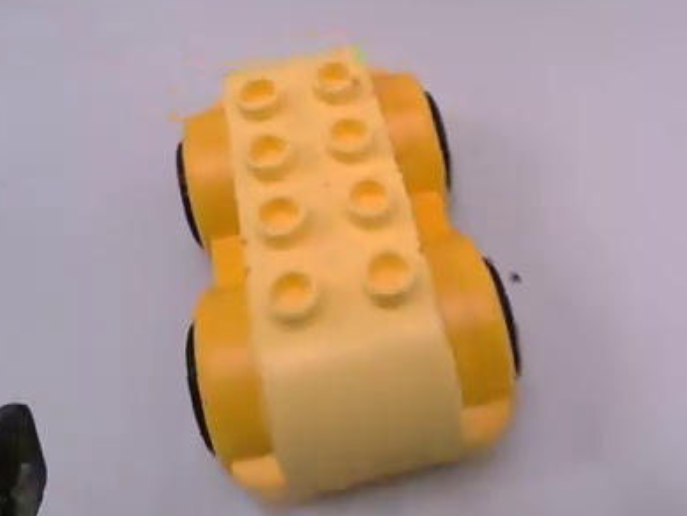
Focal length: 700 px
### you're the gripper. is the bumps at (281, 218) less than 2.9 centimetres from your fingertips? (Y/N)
N

